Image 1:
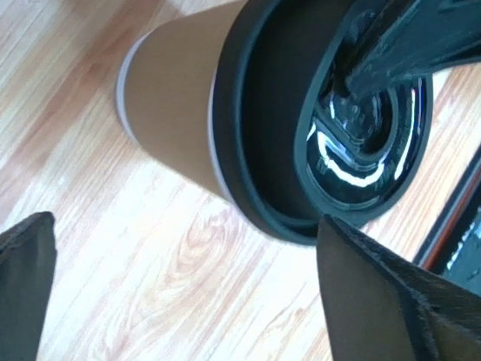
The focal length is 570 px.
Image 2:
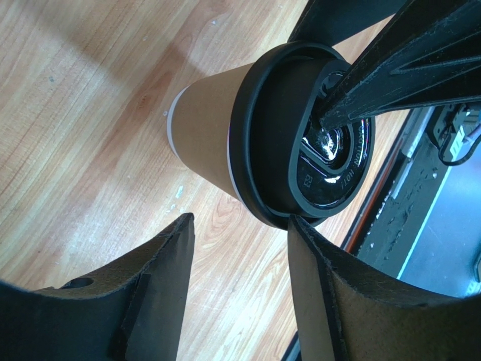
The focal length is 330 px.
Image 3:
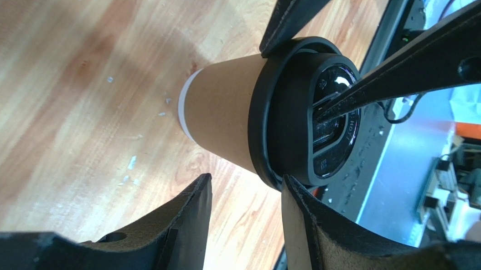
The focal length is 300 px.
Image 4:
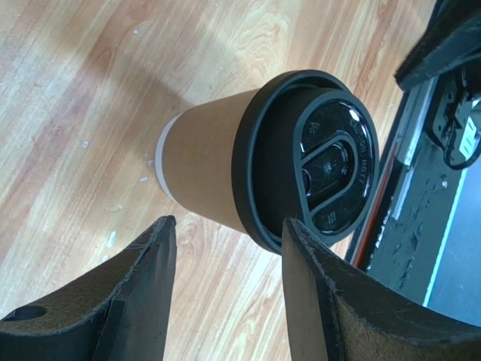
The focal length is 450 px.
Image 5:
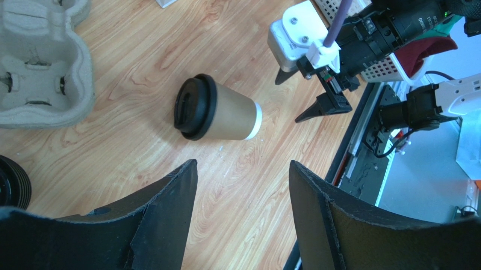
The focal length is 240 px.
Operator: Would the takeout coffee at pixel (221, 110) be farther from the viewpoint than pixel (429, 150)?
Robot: No.
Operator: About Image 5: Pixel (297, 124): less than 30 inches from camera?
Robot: Yes.
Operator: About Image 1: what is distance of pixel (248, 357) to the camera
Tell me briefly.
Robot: Somewhere near 12.9 inches.
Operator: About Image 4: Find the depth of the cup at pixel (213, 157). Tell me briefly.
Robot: Depth: 8.1 inches.
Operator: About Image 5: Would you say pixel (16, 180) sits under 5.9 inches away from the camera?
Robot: No.
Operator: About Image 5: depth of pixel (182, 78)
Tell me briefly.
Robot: That's 14.7 inches.
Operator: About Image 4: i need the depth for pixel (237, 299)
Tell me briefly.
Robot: That's 12.5 inches.
